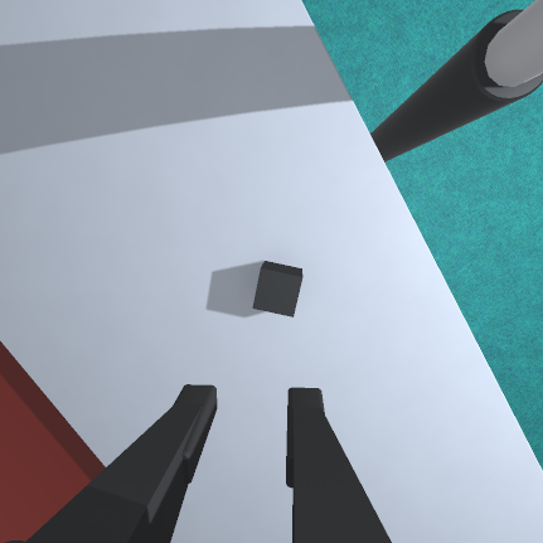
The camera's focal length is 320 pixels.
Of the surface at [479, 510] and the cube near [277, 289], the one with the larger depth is the surface at [479, 510].
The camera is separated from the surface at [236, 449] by 49.0 centimeters.
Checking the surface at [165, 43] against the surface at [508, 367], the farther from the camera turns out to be the surface at [508, 367].
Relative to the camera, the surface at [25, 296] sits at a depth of 46.2 centimeters.
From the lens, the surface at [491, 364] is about 123.4 centimeters away.
